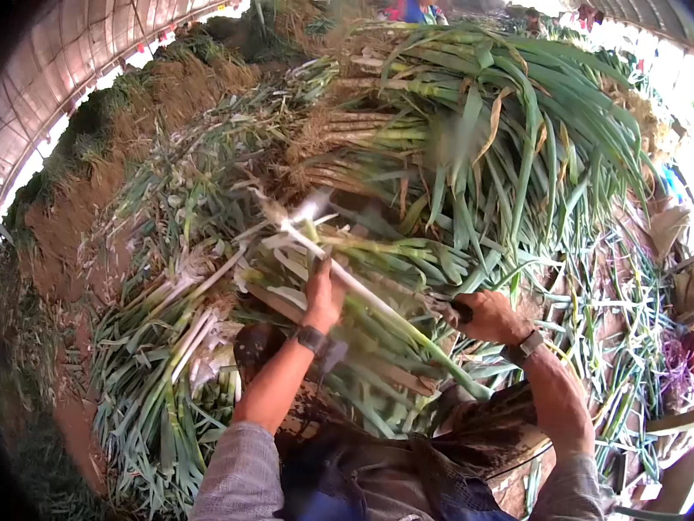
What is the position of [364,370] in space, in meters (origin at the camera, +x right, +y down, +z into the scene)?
(0.038, 0.248, 0.567)

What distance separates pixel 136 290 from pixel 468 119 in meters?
1.60

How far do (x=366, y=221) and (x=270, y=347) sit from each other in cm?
43.6

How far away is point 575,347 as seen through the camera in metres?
0.72

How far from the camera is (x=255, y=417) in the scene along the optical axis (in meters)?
0.33

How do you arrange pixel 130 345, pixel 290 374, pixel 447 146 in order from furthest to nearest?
pixel 130 345
pixel 447 146
pixel 290 374

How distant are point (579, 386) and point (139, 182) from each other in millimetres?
2437

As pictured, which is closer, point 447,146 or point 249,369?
point 249,369

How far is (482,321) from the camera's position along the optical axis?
0.39 metres

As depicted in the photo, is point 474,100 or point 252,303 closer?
point 474,100

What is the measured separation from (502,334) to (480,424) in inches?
7.13

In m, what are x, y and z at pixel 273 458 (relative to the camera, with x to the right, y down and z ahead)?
(-0.101, 0.257, 0.268)

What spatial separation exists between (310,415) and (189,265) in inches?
32.98

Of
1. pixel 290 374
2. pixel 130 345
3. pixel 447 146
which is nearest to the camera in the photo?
pixel 290 374

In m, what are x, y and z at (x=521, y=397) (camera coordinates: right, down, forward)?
(0.301, 0.240, 0.346)

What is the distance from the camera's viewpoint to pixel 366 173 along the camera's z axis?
2.369 feet

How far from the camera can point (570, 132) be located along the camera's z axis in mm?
410

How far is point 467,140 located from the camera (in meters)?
0.46

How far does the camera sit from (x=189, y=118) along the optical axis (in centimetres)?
174.9

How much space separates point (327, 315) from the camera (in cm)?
46.9

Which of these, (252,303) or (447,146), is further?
(252,303)

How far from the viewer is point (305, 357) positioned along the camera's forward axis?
430 millimetres

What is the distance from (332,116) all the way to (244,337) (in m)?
0.62
